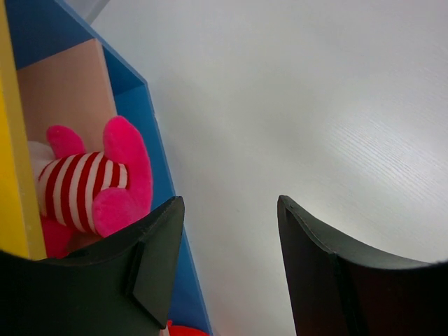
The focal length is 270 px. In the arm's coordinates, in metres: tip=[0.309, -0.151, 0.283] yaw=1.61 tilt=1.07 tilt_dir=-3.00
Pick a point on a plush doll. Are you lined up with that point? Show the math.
Plush doll: at (114, 185)
Spot straight below the gripper: (266, 214)
Error right in the picture: about -0.114 m
Error up in the picture: about 0.021 m
Picture right, in the arm's axes = (cos(yaw), sin(yaw)) = (cos(1.61), sin(1.61)) = (-0.039, 0.999)
Picture up, in the arm's axes = (-sin(yaw), cos(yaw)) = (-0.999, -0.039)
Move = error right * picture right + error up * picture up = -0.114 * (-0.039, 0.999) + 0.021 * (-0.999, -0.039) = (-0.017, -0.115) m
Target = tip + move = (0.309, -0.151) + (-0.017, -0.115) = (0.292, -0.266) m
Distance to move = sqrt((-0.017)^2 + (-0.115)^2) = 0.116 m
Lined up (within 0.02 m)? 0.116 >= 0.02, so no
